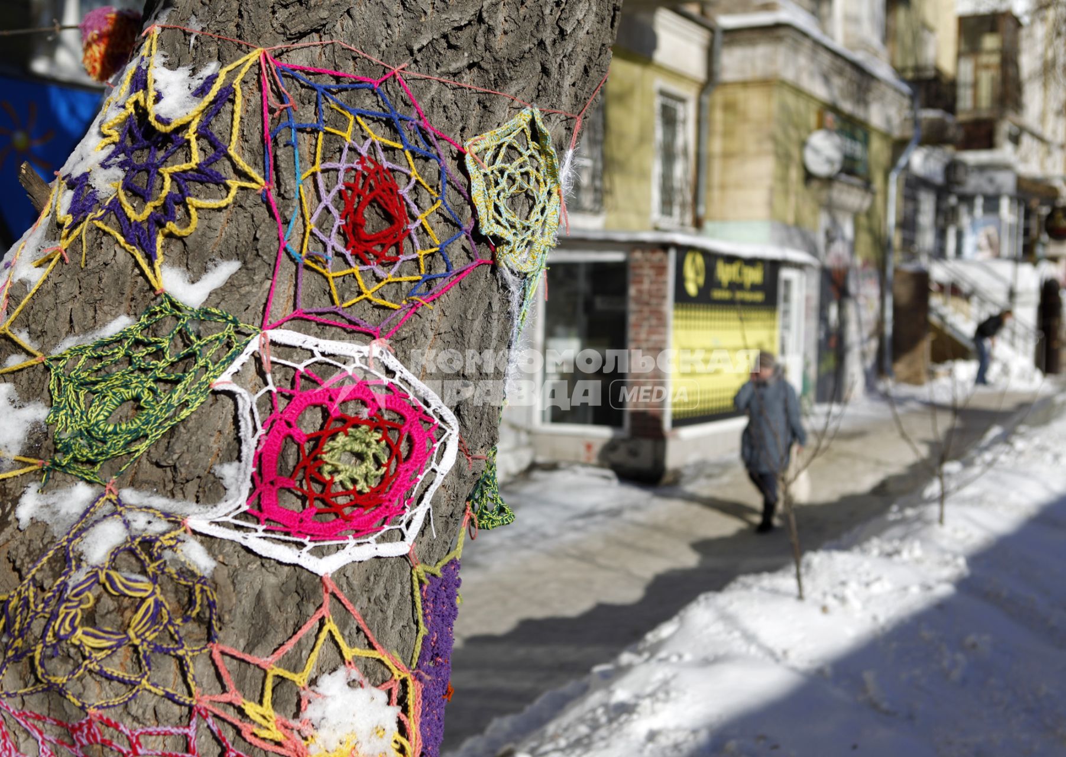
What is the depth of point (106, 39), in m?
2.52
